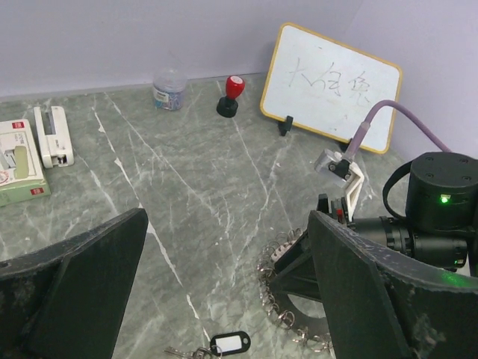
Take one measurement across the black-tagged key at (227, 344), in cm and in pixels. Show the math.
True span ≈ 4.7 cm
Endpoints: (210, 347), (250, 340)
Span in the image = √((250 − 210)² + (347 − 340)²) = 41 px
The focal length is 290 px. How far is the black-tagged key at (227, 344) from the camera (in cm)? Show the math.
Distance from the camera = focal length × true span / span in the image = 290 × 4.7 / 41 = 33.2 cm
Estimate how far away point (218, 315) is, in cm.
34.6
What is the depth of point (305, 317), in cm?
37.6
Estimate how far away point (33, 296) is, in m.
0.070
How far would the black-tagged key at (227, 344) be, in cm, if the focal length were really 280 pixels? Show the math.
Distance from the camera = focal length × true span / span in the image = 280 × 4.7 / 41 = 32.1 cm
